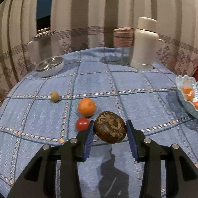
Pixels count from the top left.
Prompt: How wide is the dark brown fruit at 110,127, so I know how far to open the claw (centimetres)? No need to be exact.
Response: About 4 centimetres.

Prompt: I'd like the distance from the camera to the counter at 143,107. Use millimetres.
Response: About 233 millimetres.

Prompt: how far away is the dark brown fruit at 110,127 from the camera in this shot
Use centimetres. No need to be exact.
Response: About 11 centimetres.

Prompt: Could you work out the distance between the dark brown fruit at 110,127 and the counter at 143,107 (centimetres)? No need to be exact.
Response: About 15 centimetres.

